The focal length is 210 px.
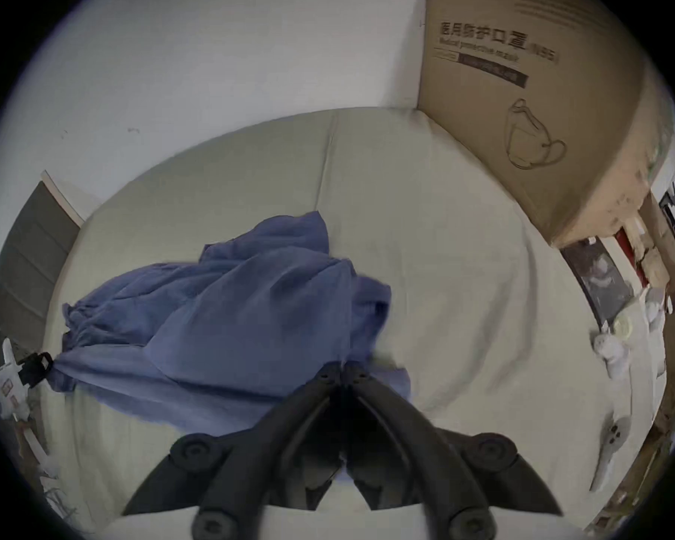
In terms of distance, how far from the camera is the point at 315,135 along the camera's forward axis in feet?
1.311

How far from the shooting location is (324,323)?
16.5 cm

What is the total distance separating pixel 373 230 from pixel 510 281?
0.181m

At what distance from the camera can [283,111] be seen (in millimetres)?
505

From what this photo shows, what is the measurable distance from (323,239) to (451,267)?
0.146 m

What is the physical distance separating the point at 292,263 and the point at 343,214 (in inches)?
4.20

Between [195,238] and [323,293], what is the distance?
8.90 inches

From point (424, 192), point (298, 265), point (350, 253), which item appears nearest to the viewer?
point (298, 265)

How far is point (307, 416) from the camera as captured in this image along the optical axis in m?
0.064

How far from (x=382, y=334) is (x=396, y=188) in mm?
211

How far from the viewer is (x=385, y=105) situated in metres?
0.526

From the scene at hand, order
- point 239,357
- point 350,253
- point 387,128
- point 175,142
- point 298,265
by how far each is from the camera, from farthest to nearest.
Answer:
1. point 175,142
2. point 387,128
3. point 350,253
4. point 298,265
5. point 239,357

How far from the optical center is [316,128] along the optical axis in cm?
42.4

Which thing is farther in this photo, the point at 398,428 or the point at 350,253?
the point at 350,253

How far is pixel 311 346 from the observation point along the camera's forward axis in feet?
0.519

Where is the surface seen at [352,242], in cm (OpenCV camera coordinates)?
(1.7, -3.2, 23.8)

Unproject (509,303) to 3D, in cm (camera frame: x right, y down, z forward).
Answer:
(19.3, 3.5, 18.5)

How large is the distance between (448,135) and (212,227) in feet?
1.772

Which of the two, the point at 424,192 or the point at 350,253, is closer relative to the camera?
the point at 350,253

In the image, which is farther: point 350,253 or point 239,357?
point 350,253

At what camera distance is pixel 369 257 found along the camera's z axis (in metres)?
0.226

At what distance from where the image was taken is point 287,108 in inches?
19.77

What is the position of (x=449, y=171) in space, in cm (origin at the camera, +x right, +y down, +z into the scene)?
(19.4, -17.5, 31.3)
